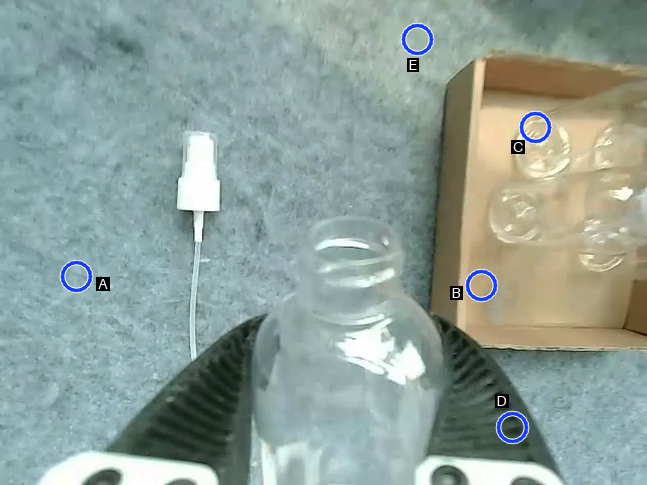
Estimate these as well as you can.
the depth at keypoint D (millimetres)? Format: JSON {"result_mm": 84}
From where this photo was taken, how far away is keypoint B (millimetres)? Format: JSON {"result_mm": 291}
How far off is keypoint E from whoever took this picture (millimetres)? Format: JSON {"result_mm": 273}
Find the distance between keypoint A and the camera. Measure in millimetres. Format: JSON {"result_mm": 252}
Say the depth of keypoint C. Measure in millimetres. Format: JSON {"result_mm": 288}
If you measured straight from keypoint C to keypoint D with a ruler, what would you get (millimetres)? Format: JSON {"result_mm": 248}
